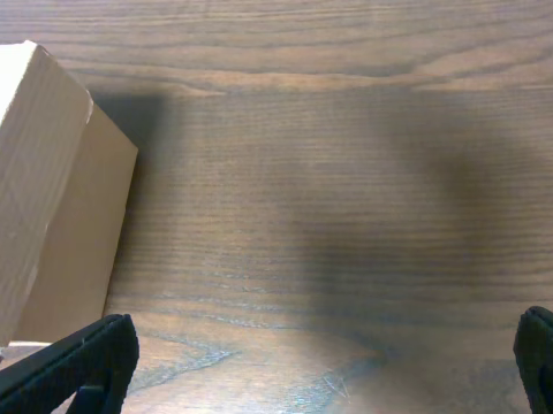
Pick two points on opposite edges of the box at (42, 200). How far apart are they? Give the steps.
Physical span ≈ 13.3 cm
Endpoints: (42, 47), (42, 340)
Span in pixels = 340 − 47 = 293 px
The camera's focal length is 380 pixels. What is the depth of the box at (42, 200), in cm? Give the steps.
Depth = focal length × physical span / span in pixels = 380 × 13.3 / 293 = 17.2 cm
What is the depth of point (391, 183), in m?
0.24
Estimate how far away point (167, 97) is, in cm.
28.2
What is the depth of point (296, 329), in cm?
20.9
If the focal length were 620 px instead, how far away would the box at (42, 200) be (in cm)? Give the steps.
Depth = focal length × physical span / span in pixels = 620 × 13.3 / 293 = 28.1 cm
